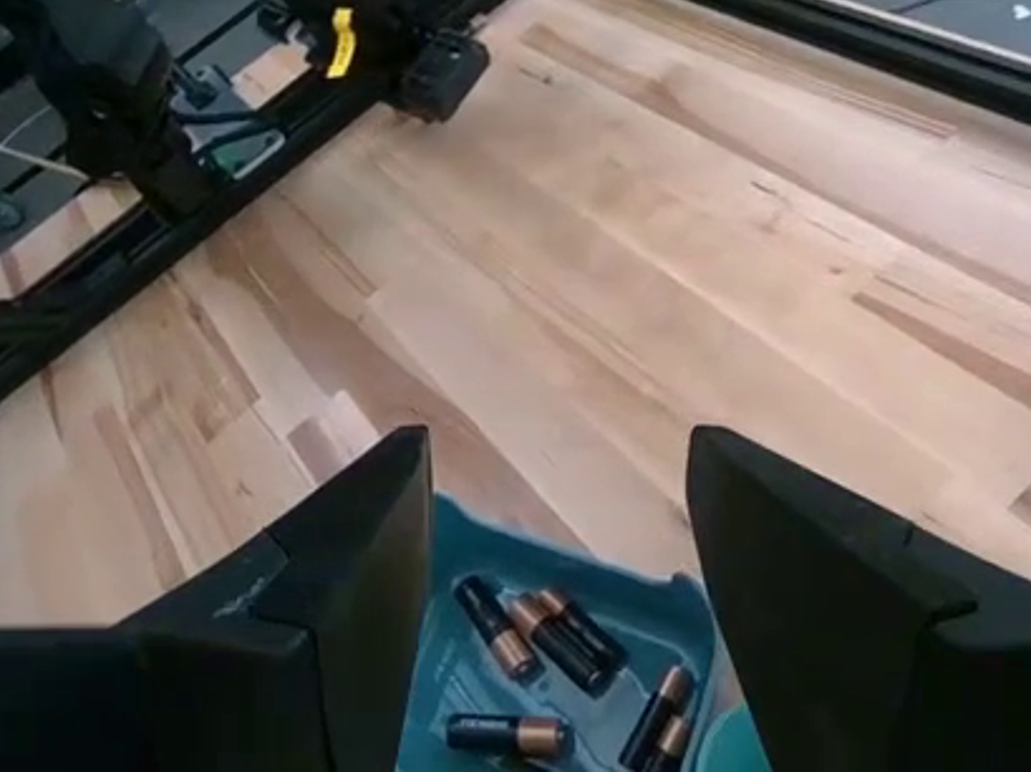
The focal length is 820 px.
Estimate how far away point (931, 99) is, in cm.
45.8
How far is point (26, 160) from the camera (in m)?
2.56
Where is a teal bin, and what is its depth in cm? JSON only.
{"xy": [656, 611], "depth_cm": 33.8}
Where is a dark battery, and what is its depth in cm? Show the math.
Pixel: (497, 735)
Edges: (446, 734), (570, 739)
Apparent size = sqrt((570 - 446)**2 + (739 - 734)**2) = 124 px
Real size ~ 5.3 cm
Distance from the camera = focal length * real size / apparent size = 820 * 5.3 / 124 = 35.0 cm
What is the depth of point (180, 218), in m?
0.63
